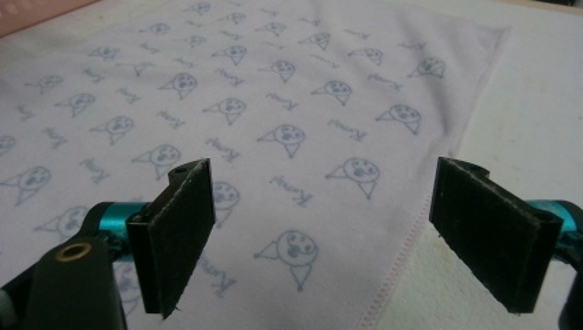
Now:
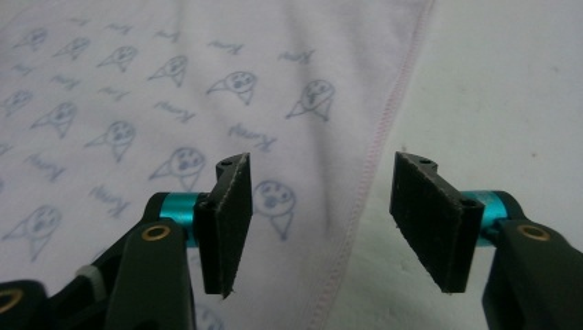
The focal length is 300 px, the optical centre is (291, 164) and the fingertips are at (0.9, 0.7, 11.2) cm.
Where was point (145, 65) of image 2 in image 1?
[294, 35]
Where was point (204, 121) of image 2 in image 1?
[347, 70]
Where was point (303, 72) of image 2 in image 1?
[418, 54]
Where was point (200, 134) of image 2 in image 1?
[346, 75]
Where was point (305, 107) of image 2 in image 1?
[422, 72]
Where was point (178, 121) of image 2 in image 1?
[329, 66]
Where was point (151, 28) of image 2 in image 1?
[295, 15]
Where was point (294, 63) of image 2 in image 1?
[410, 50]
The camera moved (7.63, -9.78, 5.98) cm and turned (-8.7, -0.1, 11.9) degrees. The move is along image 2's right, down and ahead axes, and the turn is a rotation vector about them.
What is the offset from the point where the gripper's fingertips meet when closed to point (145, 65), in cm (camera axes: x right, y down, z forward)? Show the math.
Match in image 1: (294, 35)
Lens distortion: small
Corrected for the turn = (294, 35) rotated by (8.7, 0.1, -11.9) degrees = (261, -21)
Disparity in x = 261 - 145 = 116 px
Pixels from centre = 261 - 291 = -30 px
Depth = (focal length * move right - pixels from centre * move ahead) / disparity = (300 * 7.63 - (-30) * 5.98) / 116 = (2289 - (-179.4)) / 116 = 2468.4 / 116 = 21.3 cm
Right of the camera ≈ -10.5 cm
Down from the camera ≈ -7.1 cm
Offset = (right, down, depth) - fingertips = (-10.5, -7.1, 21.3) - (0.9, 0.7, 11.2) = (-11.4, -7.8, 10.1) cm
Would the fingertips close on that exact spot? no
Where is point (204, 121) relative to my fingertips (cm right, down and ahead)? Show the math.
Match in image 1: (347, 70)
Lens distortion: small
Corrected for the turn = (347, 70) rotated by (8.7, 0.1, -11.9) degrees = (324, 7)
Disparity in x = 324 - 204 = 120 px
Pixels from centre = 324 - 291 = 33 px
Depth = (focal length * move right - pixels from centre * move ahead) / disparity = (300 * 7.63 - 33 * 5.98) / 120 = (2289 - 197.34) / 120 = 2091.66 / 120 = 17.4 cm
Right of the camera = (x - centre x) * depth / focal length = (204 - 291) * 17.4 / 300 = -5.0 cm
Down from the camera = (y - centre y) * depth / focal length = (121 - 164) * 17.4 / 300 = -2.5 cm
Offset = (right, down, depth) - fingertips = (-5.0, -2.5, 17.4) - (0.9, 0.7, 11.2) = (-5.9, -3.2, 6.2) cm
Would the fingertips close on that exact spot? no
